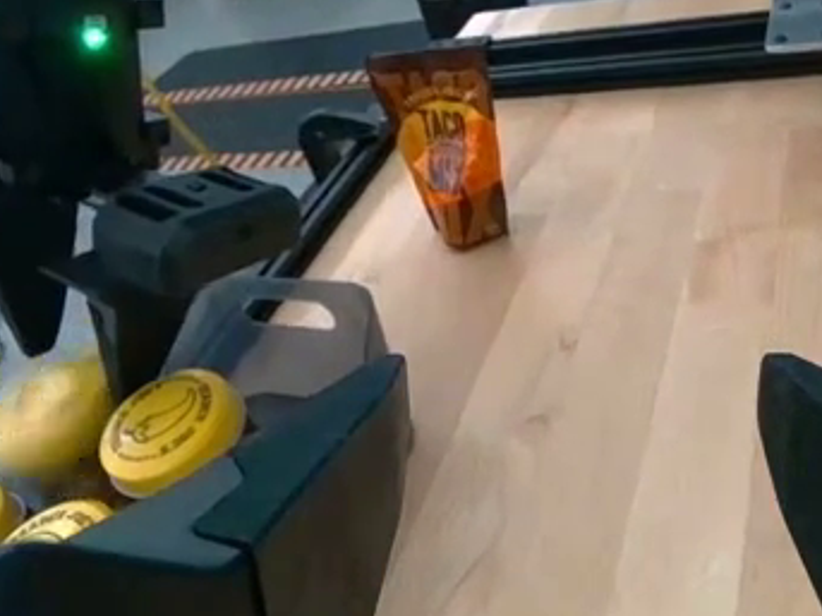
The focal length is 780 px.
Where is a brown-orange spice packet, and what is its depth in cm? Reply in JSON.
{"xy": [434, 80], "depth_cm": 44.4}
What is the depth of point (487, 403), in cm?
38.9
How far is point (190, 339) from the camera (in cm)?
40.6
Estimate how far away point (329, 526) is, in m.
0.072
